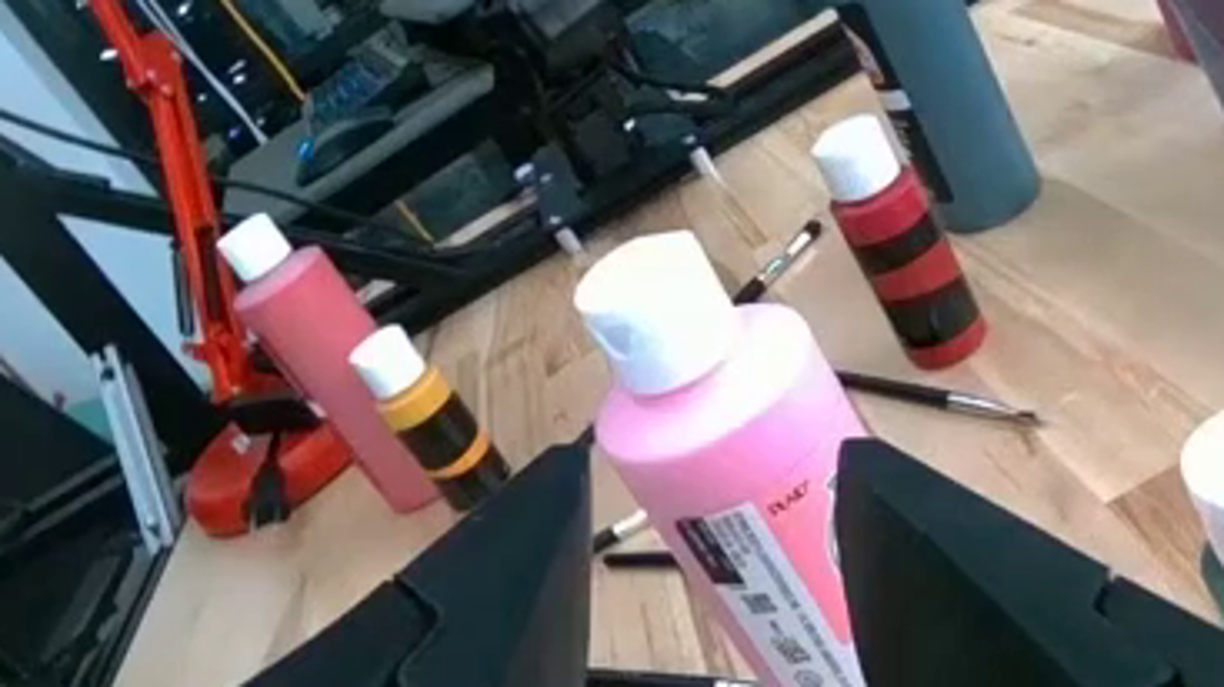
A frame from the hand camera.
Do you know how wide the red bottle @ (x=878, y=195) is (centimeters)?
3.2 centimeters
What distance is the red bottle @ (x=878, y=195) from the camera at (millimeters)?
394 millimeters
